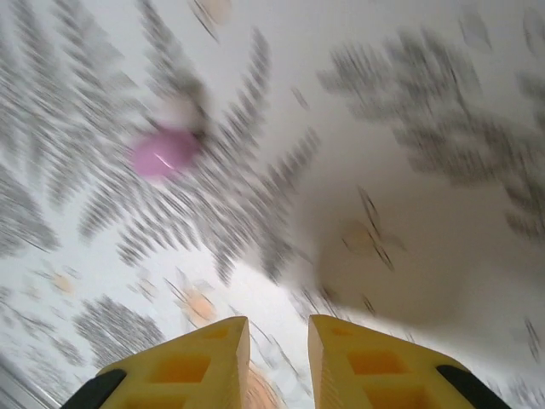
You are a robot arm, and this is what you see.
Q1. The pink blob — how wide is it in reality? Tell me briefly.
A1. Close to 0.6 in.

